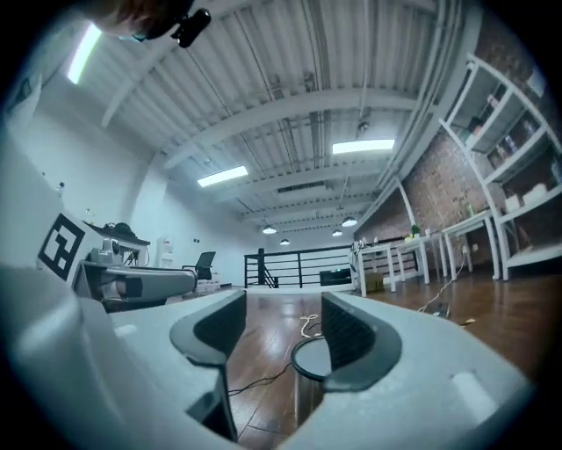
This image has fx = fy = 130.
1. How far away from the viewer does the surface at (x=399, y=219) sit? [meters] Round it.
3.1
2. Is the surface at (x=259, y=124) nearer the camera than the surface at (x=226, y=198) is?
Yes
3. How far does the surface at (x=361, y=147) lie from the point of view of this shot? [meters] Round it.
1.9
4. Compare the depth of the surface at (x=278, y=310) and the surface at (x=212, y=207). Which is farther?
surface at (x=212, y=207)
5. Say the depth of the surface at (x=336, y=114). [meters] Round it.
1.8
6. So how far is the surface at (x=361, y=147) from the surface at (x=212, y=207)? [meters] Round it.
4.3
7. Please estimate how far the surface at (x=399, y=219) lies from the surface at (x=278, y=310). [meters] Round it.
3.9
